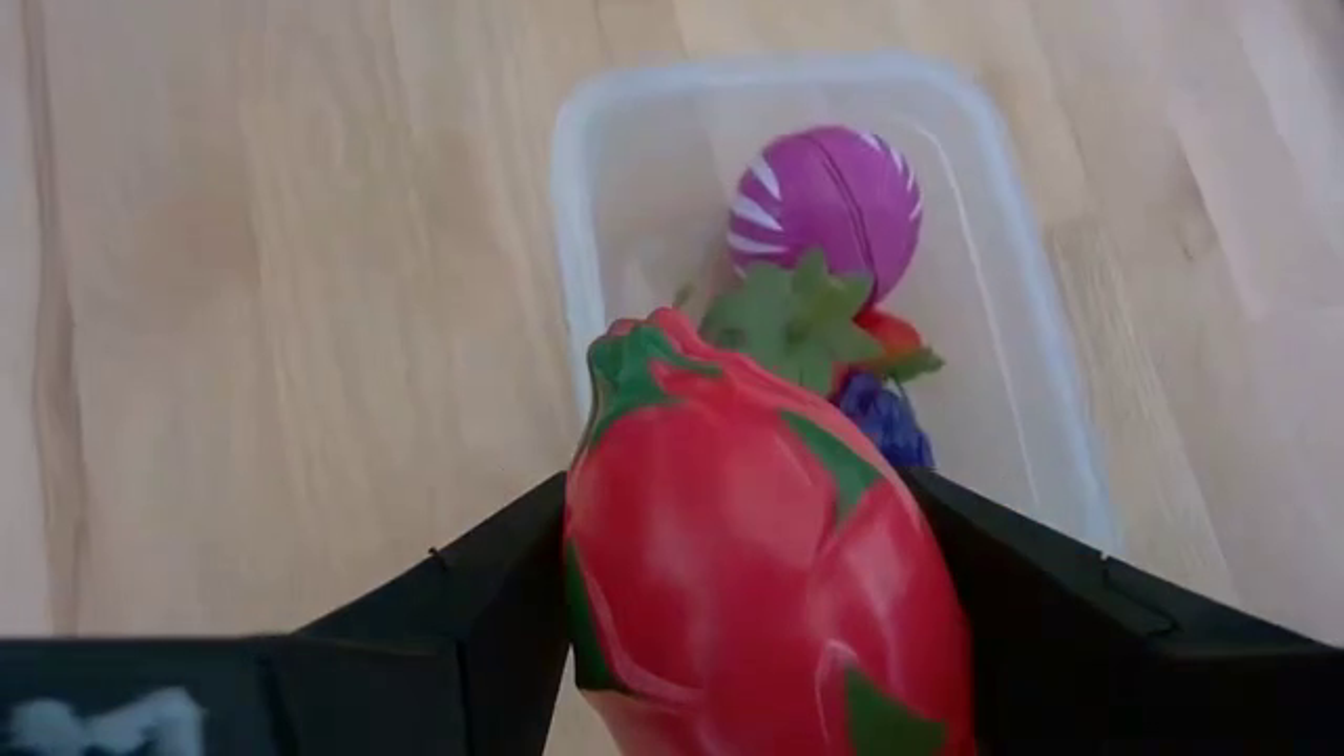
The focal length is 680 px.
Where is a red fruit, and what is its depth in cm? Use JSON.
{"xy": [767, 622], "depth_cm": 6.7}
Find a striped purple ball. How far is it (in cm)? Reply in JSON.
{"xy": [828, 187], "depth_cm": 17.4}
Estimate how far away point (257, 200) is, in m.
0.195
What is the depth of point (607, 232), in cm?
21.3
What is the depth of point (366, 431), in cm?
18.8
